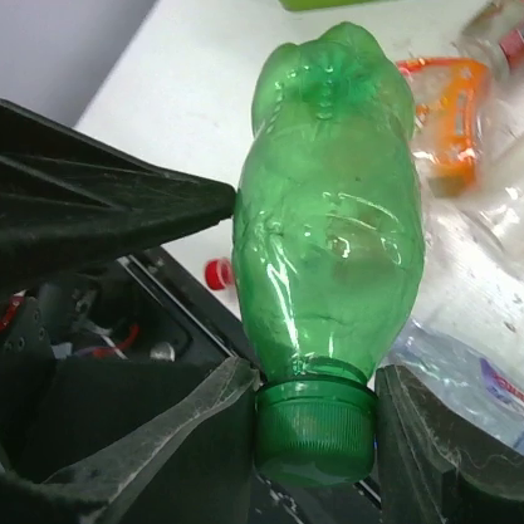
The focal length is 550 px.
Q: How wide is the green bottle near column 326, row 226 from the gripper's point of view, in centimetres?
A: About 5.5 centimetres
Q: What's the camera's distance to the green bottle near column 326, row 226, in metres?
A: About 0.144 metres
